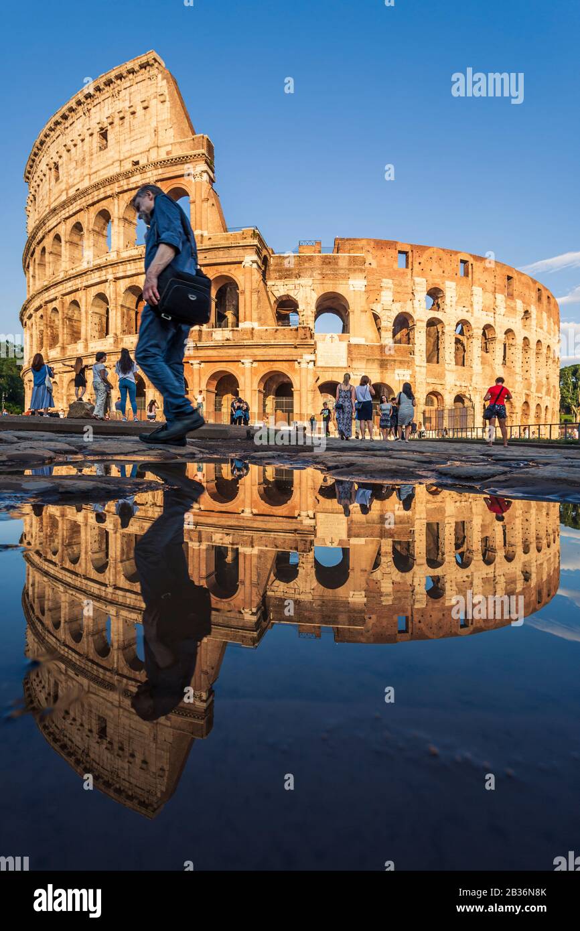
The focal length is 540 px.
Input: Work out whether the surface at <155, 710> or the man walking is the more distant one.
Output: The man walking sits farther back.
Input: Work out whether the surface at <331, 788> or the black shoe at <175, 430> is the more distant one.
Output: The black shoe at <175, 430> sits farther back.
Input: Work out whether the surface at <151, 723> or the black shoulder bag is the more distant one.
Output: The black shoulder bag sits farther back.
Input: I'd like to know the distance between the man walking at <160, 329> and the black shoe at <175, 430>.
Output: Looks like 62.1 centimeters.
